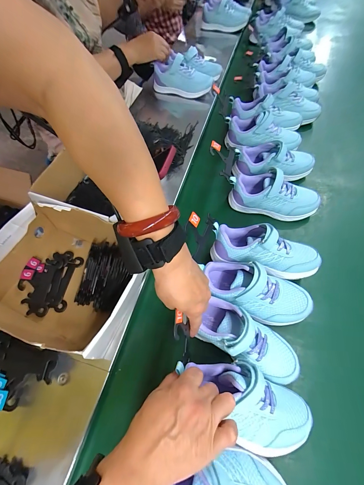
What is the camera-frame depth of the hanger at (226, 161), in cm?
48.9
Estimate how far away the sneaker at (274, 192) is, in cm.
48.9
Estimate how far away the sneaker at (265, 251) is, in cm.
41.9
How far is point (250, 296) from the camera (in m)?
0.350
